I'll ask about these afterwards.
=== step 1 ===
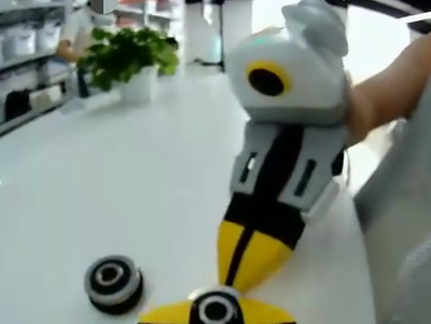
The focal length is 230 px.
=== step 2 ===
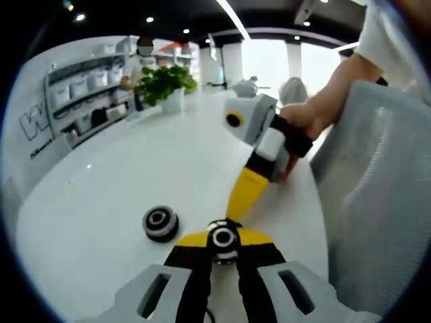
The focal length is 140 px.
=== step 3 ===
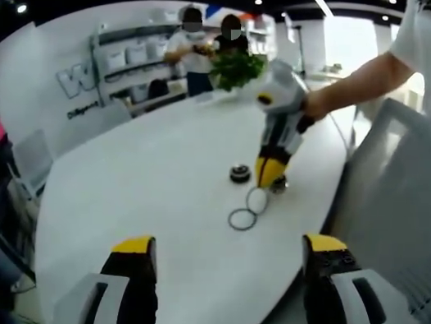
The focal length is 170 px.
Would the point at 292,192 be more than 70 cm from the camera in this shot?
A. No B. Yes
A

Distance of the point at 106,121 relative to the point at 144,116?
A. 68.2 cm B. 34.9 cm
B

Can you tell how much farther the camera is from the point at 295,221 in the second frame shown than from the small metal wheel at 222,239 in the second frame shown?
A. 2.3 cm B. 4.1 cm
A

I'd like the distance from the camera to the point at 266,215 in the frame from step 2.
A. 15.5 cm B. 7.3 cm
A

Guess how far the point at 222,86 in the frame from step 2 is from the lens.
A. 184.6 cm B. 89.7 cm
A

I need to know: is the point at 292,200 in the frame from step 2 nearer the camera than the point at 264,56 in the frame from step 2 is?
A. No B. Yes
B

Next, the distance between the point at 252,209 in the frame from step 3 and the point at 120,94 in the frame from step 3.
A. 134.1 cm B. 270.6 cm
B

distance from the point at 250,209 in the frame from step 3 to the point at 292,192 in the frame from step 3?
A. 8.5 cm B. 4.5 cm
A

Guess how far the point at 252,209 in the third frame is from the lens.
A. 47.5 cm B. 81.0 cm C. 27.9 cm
C

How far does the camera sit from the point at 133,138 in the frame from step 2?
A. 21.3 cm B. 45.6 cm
B

